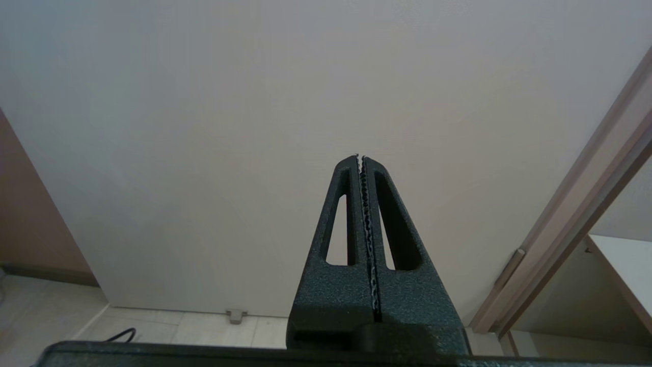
Question: The point at column 158, row 326 closer than the point at column 445, row 237?
A: Yes
B: No
Answer: B

Question: closer one? the point at column 115, row 238 / the point at column 265, row 135
A: the point at column 115, row 238
B: the point at column 265, row 135
Answer: B

Question: How far apart, point to point, are the point at column 645, row 271 and the point at column 265, row 135?
A: 229.0 cm
B: 121.8 cm
C: 64.8 cm
Answer: C

Question: How big is the depth gap between the point at column 199, row 325 and the point at column 505, row 22?
A: 16.7 cm
B: 25.8 cm
C: 61.4 cm
D: 39.8 cm
Answer: D

Question: Estimate the real-world distance between the point at column 445, row 237 and the point at column 505, row 22.
A: 18.9 cm
B: 13.3 cm
C: 26.7 cm
D: 37.9 cm
Answer: D

